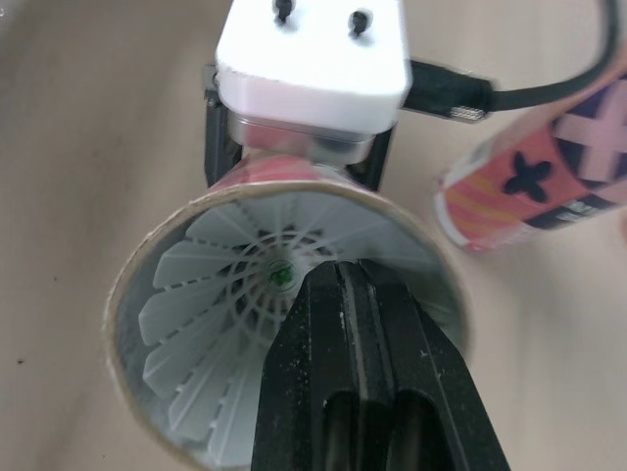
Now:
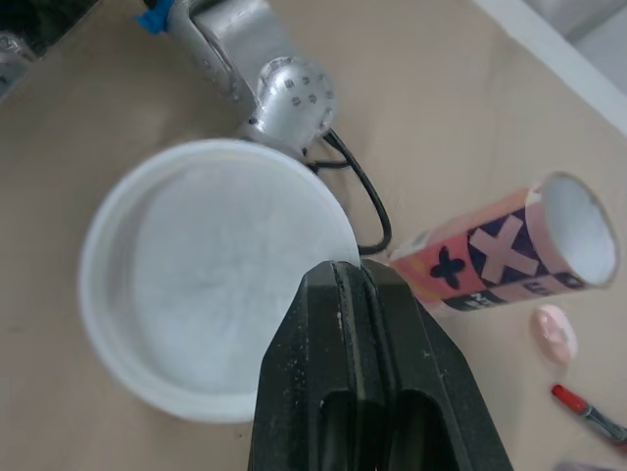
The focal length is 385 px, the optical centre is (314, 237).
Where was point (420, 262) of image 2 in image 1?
[486, 180]
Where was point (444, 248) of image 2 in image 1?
[518, 154]
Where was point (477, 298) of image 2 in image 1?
[576, 209]
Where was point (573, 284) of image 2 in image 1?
out of view
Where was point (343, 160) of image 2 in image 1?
hidden
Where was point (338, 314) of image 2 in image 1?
on the gripper
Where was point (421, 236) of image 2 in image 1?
[480, 149]
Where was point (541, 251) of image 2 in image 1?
out of view
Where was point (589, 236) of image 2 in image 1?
out of view
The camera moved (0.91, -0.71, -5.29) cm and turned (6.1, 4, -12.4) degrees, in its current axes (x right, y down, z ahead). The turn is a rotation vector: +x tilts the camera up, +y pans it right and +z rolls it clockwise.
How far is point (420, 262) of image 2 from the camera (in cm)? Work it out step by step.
Match in image 1: (486, 180)
Lens distortion: small
With the camera's turn undone = (486, 180) rotated by (-6.1, -4, 12.4) degrees = (458, 256)
Shift in x = 458 - 420 = 38 px
Pixels from centre = 458 - 314 = 144 px
Depth = (focal length · move right - pixels from centre · move ahead) / shift = (385 · 0.91 - 144 · (-5.29)) / 38 = (350.35 - (-761.76)) / 38 = 1112.11 / 38 = 29.3 cm
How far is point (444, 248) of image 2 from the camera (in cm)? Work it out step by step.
Match in image 1: (518, 154)
Lens distortion: small
With the camera's turn undone = (518, 154) rotated by (-6.1, -4, 12.4) degrees = (491, 238)
Shift in x = 491 - 444 = 47 px
Pixels from centre = 491 - 314 = 177 px
Depth = (focal length · move right - pixels from centre · move ahead) / shift = (385 · 0.91 - 177 · (-5.29)) / 47 = (350.35 - (-936.33)) / 47 = 1286.68 / 47 = 27.4 cm
